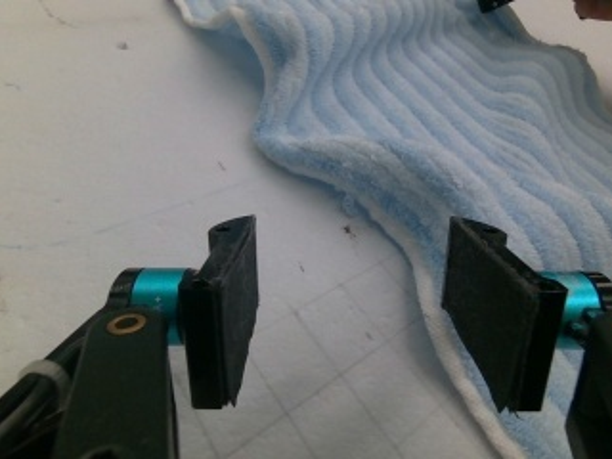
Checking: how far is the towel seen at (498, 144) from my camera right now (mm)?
About 215 mm from the camera.

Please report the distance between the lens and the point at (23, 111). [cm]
Its depth is about 16.7 cm.

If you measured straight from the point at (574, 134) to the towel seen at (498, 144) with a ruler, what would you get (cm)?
Straight line: 7.0 cm.

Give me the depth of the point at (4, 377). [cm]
I'd estimate 10.3 cm.

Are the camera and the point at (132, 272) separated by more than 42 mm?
Yep.

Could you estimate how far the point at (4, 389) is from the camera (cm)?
Its depth is about 10.1 cm.

